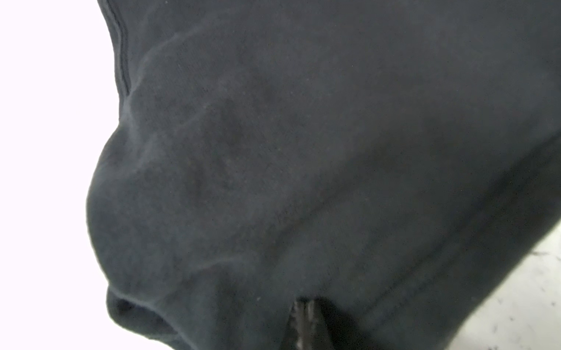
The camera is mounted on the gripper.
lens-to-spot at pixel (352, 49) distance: 11.6 cm
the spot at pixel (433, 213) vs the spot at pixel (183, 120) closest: the spot at pixel (433, 213)
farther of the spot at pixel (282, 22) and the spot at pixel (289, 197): the spot at pixel (282, 22)
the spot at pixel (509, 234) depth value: 8.8 cm
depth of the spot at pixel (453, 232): 9.0 cm
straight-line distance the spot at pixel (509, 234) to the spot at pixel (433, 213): 2.9 cm
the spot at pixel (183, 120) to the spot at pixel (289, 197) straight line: 6.2 cm
